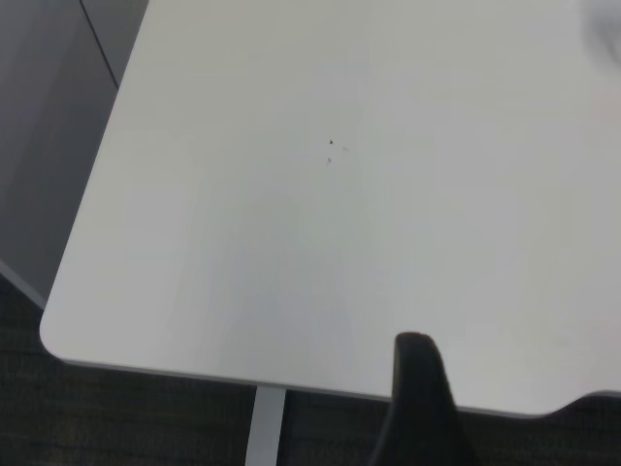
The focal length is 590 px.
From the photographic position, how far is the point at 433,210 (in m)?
0.528

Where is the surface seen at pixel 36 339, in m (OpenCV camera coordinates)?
(-0.648, 0.229, 1.386)

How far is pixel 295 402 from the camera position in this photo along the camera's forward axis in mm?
1295

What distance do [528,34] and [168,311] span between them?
457mm

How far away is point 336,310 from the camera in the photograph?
486 mm

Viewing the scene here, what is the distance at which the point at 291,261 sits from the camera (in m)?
0.506

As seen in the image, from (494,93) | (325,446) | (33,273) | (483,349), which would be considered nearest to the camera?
(483,349)

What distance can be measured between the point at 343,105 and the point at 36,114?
0.554 metres

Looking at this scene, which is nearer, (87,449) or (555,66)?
(555,66)

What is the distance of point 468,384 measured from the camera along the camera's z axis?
458mm

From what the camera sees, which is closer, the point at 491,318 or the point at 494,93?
the point at 491,318

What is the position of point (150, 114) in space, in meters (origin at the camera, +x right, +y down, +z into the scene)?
(-0.161, -0.122, 0.578)

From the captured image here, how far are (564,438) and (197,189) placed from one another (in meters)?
1.055

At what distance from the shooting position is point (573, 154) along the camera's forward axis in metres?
0.554

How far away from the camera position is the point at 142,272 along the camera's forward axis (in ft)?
1.649

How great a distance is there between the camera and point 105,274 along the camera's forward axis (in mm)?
502

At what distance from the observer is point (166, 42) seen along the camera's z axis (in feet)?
2.036

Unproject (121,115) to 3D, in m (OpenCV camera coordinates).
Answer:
(-0.189, -0.121, 0.578)

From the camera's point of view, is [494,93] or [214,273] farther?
[494,93]

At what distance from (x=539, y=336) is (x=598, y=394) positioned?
5.9 cm

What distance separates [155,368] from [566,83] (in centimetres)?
46.8

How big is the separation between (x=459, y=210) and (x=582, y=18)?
0.279 m

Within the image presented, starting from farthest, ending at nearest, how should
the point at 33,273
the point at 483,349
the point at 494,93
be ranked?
the point at 33,273, the point at 494,93, the point at 483,349
